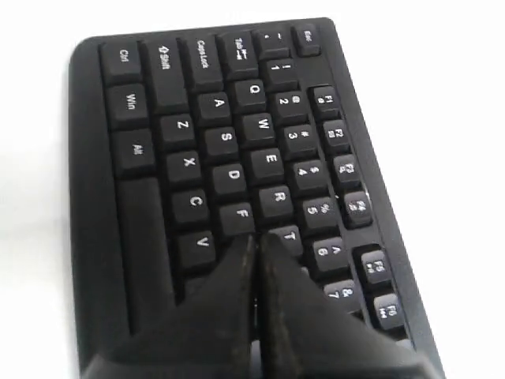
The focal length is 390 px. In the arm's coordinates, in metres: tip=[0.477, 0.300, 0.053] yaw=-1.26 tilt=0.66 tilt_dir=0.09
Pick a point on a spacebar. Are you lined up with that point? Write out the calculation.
Spacebar: pixel (150, 287)
Where the gripper would land, going straight down: (229, 285)
Offset right in the picture ≈ -0.034 m
Offset up in the picture ≈ -0.002 m
Picture right, in the arm's axes = (cos(yaw), sin(yaw)) = (cos(-1.26), sin(-1.26)) = (0.306, -0.952)
Picture up, in the arm's axes = (-sin(yaw), cos(yaw)) = (0.952, 0.306)
Move = offset right · picture right + offset up · picture up = -0.034 · (0.306, -0.952) + (-0.002) · (0.952, 0.306) = (-0.012, 0.032) m
Goal = tip + move = (0.477, 0.300) + (-0.012, 0.032) = (0.465, 0.332) m
Distance to move = √((-0.012)² + 0.032²) = 0.034 m
Lined up (within 0.02 m)? 0.034 ≥ 0.02, so no
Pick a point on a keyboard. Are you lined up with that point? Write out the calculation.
Keyboard: pixel (213, 134)
Where the gripper would land, going straight down: (229, 285)
Offset right in the picture ≈ -0.011 m
Offset up in the picture ≈ 0.067 m
Picture right, in the arm's axes = (cos(yaw), sin(yaw)) = (cos(-1.26), sin(-1.26)) = (0.306, -0.952)
Picture up, in the arm's axes = (-sin(yaw), cos(yaw)) = (0.952, 0.306)
Move = offset right · picture right + offset up · picture up = -0.011 · (0.306, -0.952) + 0.067 · (0.952, 0.306) = (0.060, 0.031) m
Goal = tip + move = (0.477, 0.300) + (0.060, 0.031) = (0.537, 0.331) m
Distance to move = √(0.060² + 0.031²) = 0.068 m
Lined up (within 0.02 m)? 0.068 ≥ 0.02, so no
